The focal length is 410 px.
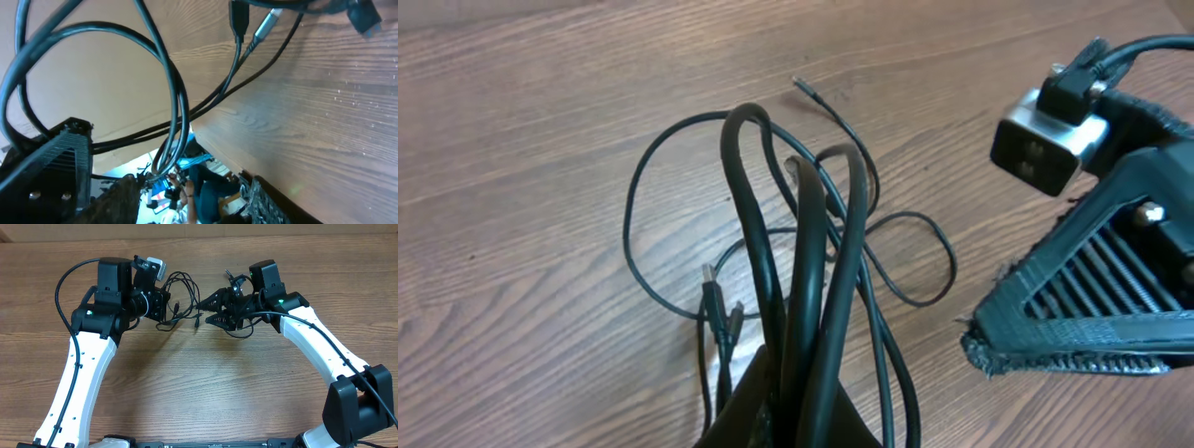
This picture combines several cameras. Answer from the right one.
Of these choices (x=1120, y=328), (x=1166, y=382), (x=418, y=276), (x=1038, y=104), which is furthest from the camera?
(x=1166, y=382)

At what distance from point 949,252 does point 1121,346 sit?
11.82 inches

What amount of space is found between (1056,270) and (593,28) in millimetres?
449

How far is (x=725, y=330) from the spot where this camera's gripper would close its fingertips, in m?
0.25

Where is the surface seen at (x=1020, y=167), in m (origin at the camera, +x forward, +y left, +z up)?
(0.209, -0.116, 0.030)

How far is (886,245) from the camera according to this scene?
40.2 cm

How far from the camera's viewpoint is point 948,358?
1.240 feet

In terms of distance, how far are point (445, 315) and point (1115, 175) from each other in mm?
405

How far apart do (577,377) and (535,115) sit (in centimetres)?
23.2

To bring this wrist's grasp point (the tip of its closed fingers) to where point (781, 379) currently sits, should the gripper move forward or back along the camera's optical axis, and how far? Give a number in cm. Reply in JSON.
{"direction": "back", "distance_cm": 2.1}

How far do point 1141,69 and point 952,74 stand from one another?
0.35 m

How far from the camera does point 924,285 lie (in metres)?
0.40

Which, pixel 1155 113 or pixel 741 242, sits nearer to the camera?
pixel 1155 113

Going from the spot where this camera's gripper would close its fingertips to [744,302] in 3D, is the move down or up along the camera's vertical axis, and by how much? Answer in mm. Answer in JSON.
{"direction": "down", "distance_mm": 33}

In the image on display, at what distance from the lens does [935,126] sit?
47.1 cm

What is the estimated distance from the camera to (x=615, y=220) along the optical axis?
34.6 centimetres

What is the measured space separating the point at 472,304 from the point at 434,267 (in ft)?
0.14

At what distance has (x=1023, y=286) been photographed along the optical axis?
136 millimetres

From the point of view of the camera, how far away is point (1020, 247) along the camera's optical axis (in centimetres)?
44.2

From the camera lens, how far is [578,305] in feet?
1.04

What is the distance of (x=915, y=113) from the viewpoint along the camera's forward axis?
469 millimetres

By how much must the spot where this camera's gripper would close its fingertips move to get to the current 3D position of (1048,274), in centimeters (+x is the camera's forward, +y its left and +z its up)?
(3.8, -8.4, 1.7)

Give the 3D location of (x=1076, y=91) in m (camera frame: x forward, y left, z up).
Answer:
(0.168, -0.117, 0.056)

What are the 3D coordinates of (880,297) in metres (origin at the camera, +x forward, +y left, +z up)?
(0.382, -0.078, -0.069)

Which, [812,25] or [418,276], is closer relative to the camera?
[418,276]

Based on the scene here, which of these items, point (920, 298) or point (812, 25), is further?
point (812, 25)

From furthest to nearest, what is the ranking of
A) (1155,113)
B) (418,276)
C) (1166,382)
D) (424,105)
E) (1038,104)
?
1. (1166,382)
2. (424,105)
3. (418,276)
4. (1038,104)
5. (1155,113)
